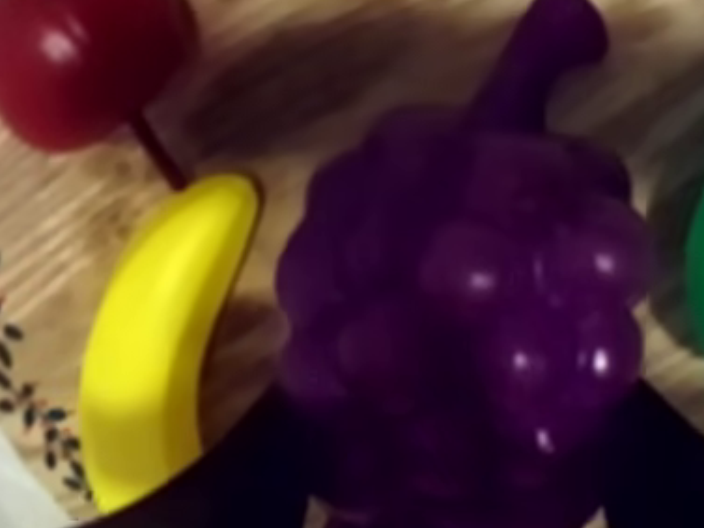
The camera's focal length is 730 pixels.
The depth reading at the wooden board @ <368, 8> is 16.6 cm.
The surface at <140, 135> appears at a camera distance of 16.7 cm.
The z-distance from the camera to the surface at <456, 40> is 16.4 cm.
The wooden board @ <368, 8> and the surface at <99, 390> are 11.7 cm apart.
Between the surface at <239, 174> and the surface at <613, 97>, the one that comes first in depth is the surface at <613, 97>.
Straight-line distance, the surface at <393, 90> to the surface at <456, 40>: 2.0 cm.
